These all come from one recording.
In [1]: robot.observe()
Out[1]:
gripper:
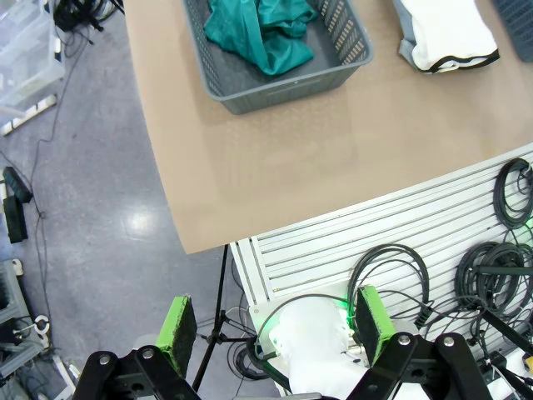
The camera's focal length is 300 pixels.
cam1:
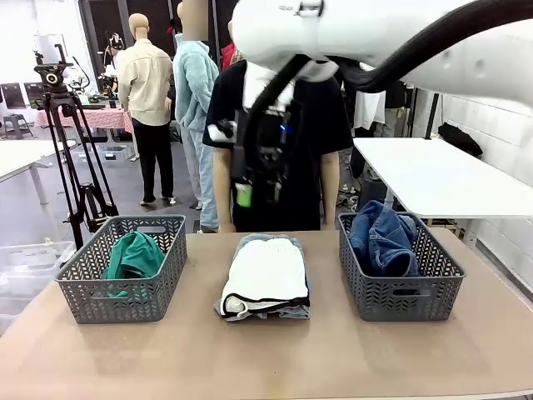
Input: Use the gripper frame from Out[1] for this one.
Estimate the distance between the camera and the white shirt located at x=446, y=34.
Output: Approximately 0.39 m.
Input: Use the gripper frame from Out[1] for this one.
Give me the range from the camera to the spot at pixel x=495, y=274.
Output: Maybe 0.58 m.
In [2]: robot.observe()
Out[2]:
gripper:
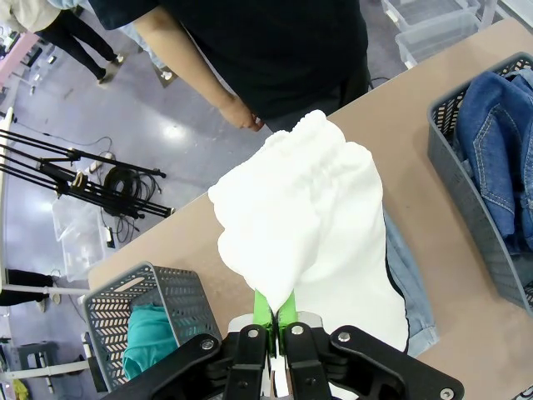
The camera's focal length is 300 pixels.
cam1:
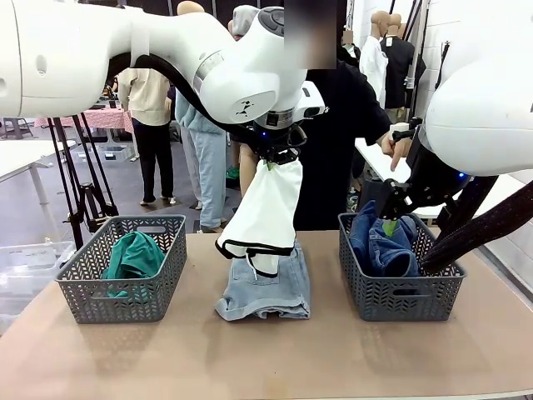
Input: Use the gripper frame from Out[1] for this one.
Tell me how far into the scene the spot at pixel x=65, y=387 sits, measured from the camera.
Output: 1.48 m or so.
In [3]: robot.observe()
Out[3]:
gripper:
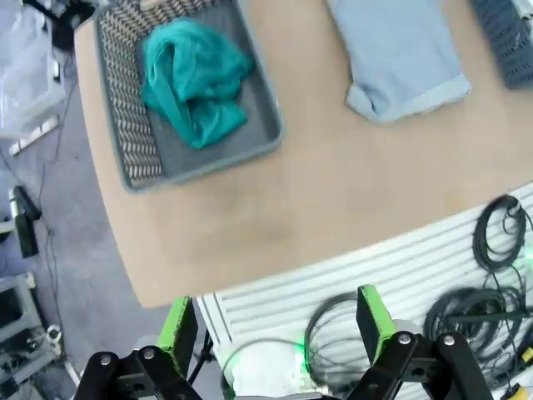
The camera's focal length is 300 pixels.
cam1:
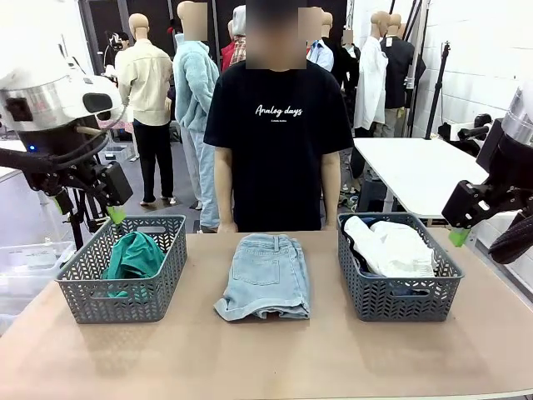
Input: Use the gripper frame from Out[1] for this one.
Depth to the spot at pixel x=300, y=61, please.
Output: Close to 0.45 m.
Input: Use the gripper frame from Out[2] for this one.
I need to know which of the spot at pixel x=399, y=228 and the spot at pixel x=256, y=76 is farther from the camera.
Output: The spot at pixel x=256, y=76 sits farther back.
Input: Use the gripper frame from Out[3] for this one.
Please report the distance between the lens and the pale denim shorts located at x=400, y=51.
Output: About 0.40 m from the camera.
